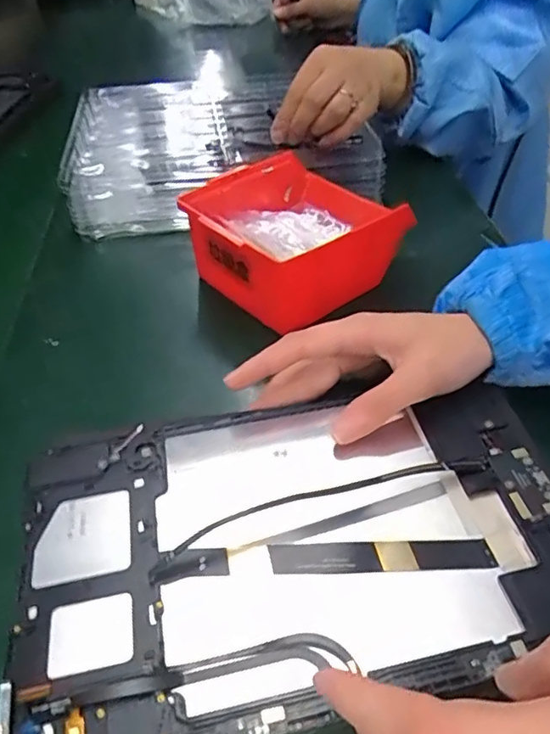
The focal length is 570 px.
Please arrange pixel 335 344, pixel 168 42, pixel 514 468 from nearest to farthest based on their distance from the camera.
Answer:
pixel 514 468, pixel 335 344, pixel 168 42

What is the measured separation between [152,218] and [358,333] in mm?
281

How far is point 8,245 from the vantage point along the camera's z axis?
0.597 metres

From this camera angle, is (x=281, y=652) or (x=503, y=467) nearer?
(x=281, y=652)

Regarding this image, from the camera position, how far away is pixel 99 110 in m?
0.583

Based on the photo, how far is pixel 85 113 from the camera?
569 mm

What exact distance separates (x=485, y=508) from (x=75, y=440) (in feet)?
0.690

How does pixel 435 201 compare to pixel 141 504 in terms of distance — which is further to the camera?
pixel 435 201

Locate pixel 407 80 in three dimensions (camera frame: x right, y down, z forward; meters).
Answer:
(0.123, -0.265, 0.526)

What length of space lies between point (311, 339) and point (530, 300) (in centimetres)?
12.0

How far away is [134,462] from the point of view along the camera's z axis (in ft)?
0.951

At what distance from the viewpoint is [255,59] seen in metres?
0.904

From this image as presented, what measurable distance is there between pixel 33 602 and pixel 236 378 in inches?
5.37

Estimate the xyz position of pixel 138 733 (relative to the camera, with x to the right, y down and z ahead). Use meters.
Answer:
(-0.049, 0.131, 0.203)

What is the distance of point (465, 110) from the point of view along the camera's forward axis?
1.747ft

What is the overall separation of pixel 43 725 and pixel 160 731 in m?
0.043

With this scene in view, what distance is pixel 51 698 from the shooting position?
8.30 inches

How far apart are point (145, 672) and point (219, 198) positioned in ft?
1.084

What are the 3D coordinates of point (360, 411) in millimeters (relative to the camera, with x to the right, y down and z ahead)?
(44, 23, 288)

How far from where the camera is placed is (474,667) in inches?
8.35

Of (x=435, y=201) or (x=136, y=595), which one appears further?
(x=435, y=201)

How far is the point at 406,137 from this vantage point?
1.838 ft

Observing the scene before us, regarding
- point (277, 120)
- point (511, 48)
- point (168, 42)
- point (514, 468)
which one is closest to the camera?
point (514, 468)
